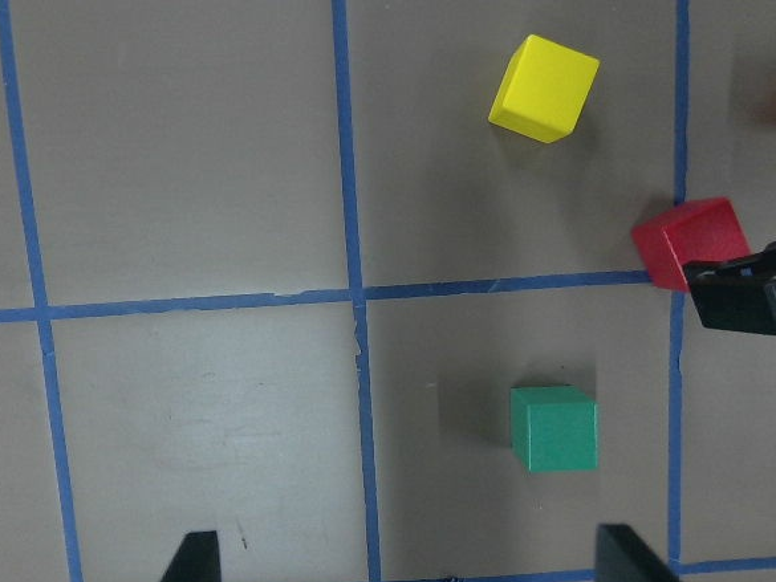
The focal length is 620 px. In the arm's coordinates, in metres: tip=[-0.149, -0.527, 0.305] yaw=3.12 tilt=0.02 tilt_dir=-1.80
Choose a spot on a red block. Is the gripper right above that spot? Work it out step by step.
Red block: pixel (701, 231)
Where the gripper would land: (372, 358)
Offset right in the image ≈ 0.218 m
Offset up in the image ≈ 0.088 m
Image right, in the arm's axes = (cos(yaw), sin(yaw)) = (cos(3.12), sin(3.12)) = (-1.000, 0.022)
Image up, in the arm's axes = (-sin(yaw), cos(yaw)) = (-0.022, -1.000)
Move = offset right · image right + offset up · image up = 0.218 · (-1.000, 0.022) + 0.088 · (-0.022, -1.000) = (-0.220, -0.083) m
Target = tip + move = (-0.149, -0.527) + (-0.220, -0.083) = (-0.369, -0.610) m
Distance to move = √((-0.220)² + (-0.083)²) = 0.235 m
Lined up (within 0.02 m)? 0.235 ≥ 0.02, so no
